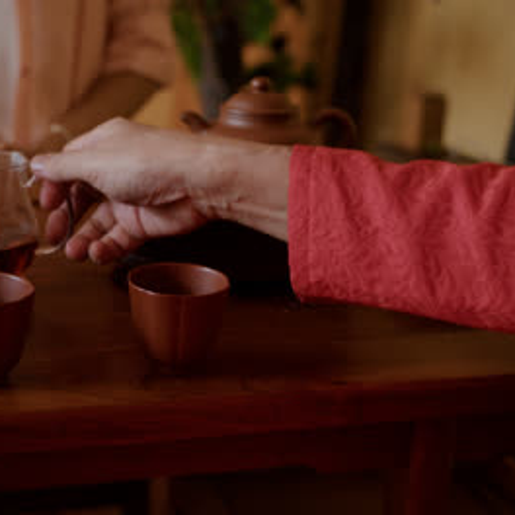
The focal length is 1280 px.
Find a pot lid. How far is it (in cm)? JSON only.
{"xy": [258, 102], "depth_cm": 102.7}
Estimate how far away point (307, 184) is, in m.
0.902
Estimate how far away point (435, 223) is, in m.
0.878
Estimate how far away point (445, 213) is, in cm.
88.0
